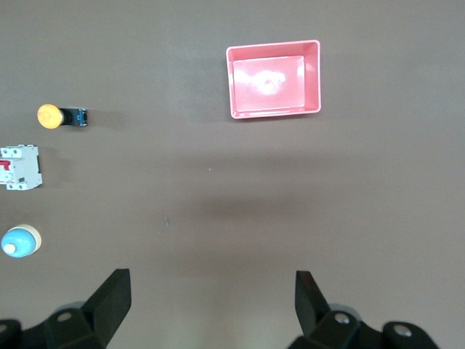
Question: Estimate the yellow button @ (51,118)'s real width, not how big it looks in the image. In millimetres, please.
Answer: 40

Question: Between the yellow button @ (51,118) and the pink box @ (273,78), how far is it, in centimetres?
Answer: 37.5

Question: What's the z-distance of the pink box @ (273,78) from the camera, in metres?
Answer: 0.499

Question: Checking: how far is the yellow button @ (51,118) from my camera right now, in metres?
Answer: 0.443

